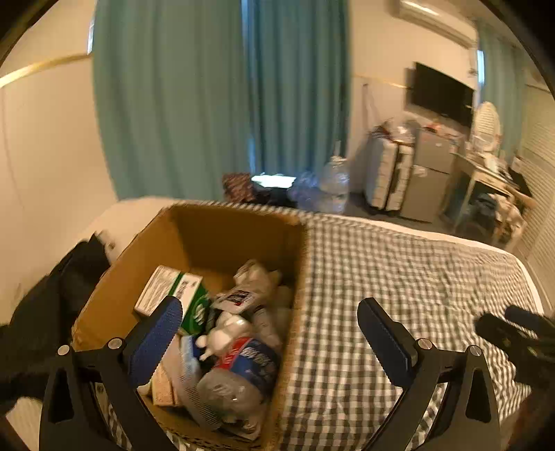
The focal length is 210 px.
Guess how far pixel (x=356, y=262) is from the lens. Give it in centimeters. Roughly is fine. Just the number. 41
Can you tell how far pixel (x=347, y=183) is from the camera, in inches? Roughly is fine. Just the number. 58
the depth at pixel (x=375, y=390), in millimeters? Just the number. 216
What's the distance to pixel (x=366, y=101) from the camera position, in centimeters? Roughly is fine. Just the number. 145
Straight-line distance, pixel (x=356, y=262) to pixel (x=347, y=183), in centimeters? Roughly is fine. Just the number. 122
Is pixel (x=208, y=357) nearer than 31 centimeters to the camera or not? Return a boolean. True
